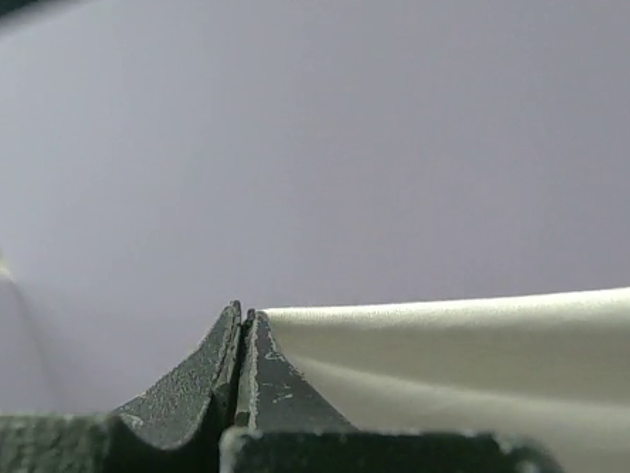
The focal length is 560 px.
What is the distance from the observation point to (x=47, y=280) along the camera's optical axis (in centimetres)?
60.5

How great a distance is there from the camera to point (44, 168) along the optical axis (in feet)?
1.92

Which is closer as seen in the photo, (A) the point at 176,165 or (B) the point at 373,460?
(B) the point at 373,460

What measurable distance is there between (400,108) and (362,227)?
127mm

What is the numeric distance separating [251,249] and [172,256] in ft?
0.29

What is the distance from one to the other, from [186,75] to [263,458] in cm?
58.3

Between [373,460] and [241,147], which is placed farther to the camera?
[241,147]

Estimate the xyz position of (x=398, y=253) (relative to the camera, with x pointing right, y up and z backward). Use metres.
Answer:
(0.086, -0.018, -0.596)

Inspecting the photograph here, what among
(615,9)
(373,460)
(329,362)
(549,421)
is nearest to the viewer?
(373,460)

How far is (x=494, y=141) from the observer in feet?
1.90

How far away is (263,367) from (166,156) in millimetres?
519

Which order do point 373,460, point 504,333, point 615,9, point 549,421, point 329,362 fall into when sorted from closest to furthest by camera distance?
1. point 373,460
2. point 329,362
3. point 504,333
4. point 549,421
5. point 615,9

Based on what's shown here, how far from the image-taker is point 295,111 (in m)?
0.58

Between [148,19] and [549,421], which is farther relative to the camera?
[148,19]

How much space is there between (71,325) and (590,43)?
0.62m

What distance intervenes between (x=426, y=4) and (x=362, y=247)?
0.25m

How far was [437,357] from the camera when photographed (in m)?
0.19

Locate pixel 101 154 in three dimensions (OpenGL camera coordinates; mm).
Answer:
(-230, 89, -584)

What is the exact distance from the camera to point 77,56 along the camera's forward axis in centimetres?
56.8

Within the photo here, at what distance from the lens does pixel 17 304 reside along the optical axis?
24.90 inches

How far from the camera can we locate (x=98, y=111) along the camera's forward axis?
577 mm

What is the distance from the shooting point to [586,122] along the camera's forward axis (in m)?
0.58

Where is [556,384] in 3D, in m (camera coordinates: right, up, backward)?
(0.094, -0.057, -0.221)
